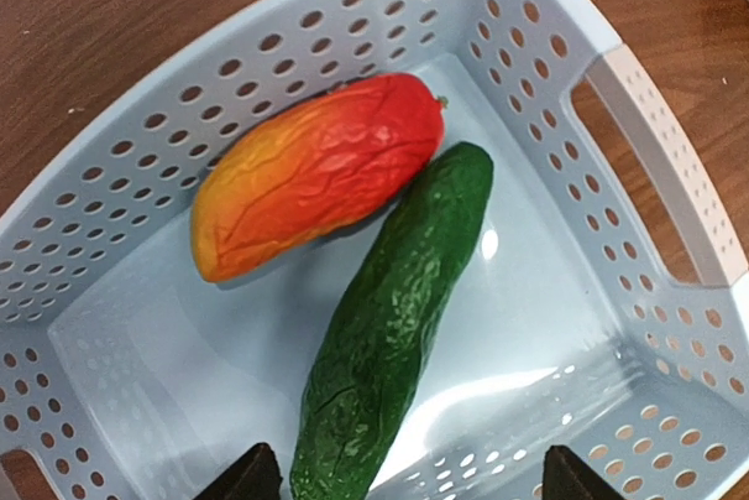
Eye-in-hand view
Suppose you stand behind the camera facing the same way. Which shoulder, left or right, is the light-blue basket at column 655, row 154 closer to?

Right.

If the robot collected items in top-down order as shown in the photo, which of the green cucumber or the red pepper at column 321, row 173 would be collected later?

The green cucumber.

